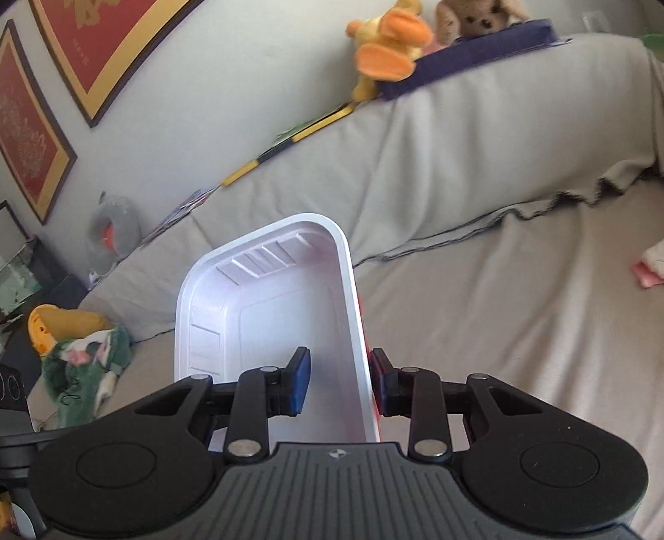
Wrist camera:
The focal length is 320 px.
### Camera-to-pixel (237,73) range, in m? Digits only.
0.705

### Camera-to-pixel (182,388) range, in m? Digits only.
0.079

### Camera-to-pixel (97,278) range, in m? Digits only.
1.121

### Camera-to-pixel (394,129) range, in m? Digits only.
0.500

